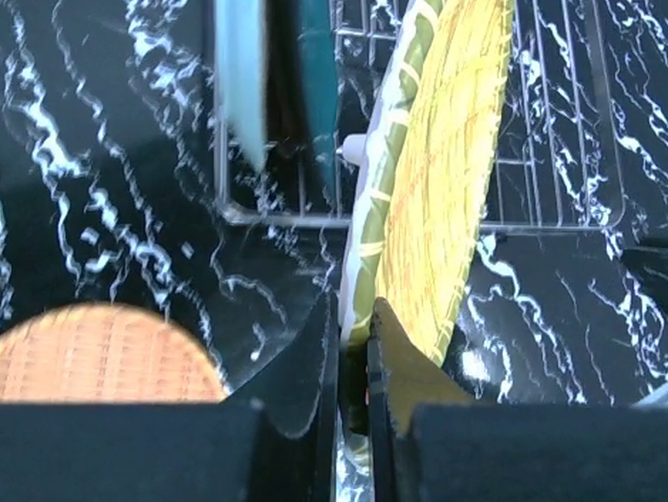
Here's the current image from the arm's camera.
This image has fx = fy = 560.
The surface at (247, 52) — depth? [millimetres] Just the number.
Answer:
283
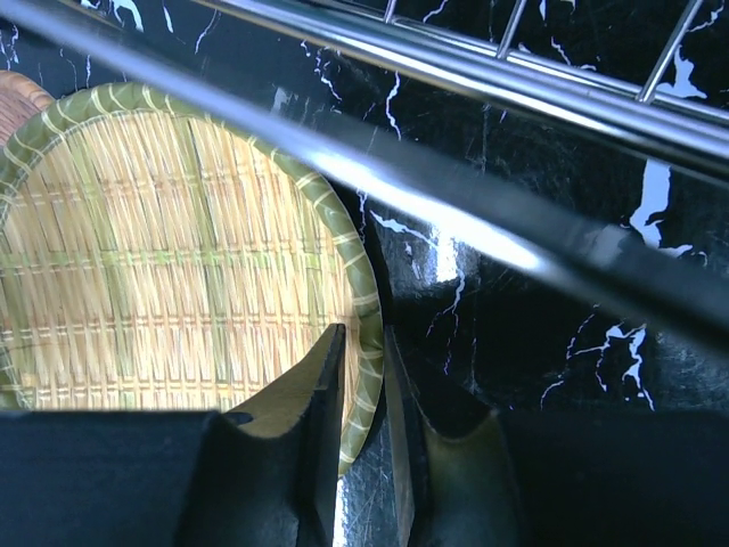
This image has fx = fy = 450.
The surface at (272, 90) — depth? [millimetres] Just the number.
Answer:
159
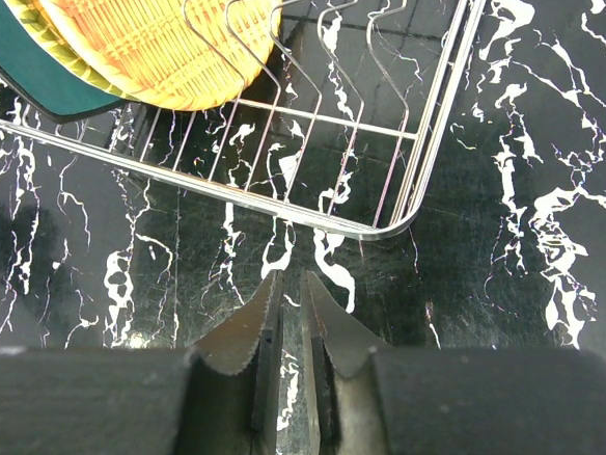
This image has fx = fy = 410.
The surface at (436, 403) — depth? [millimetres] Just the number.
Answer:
33
